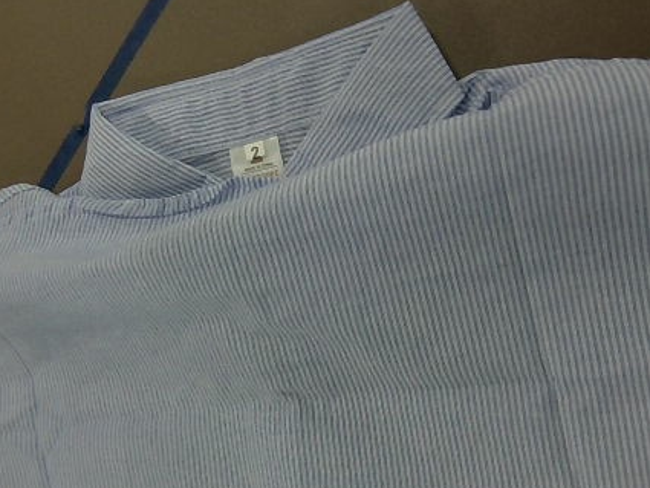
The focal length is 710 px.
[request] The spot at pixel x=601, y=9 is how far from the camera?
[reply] 27.5 centimeters
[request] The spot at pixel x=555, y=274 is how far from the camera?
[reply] 25.3 centimeters
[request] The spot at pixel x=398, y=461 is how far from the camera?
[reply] 28.2 centimeters
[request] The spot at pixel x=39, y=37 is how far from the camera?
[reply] 37.2 centimeters
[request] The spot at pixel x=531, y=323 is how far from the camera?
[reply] 25.8 centimeters
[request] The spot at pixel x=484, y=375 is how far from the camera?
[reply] 26.8 centimeters
